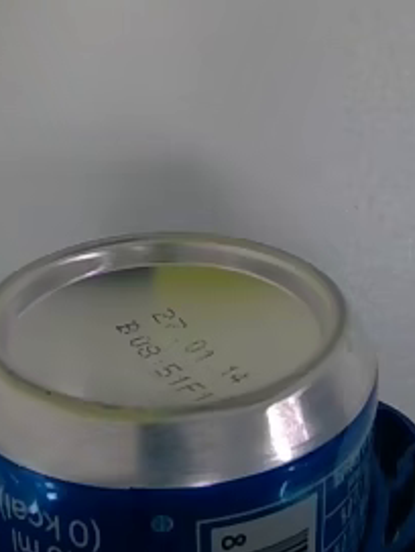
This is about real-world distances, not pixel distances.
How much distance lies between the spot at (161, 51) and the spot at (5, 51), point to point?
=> About 0.031 m
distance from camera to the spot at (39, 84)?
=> About 0.151 m
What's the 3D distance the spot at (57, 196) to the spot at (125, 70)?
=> About 0.028 m
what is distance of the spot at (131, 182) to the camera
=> About 0.155 m
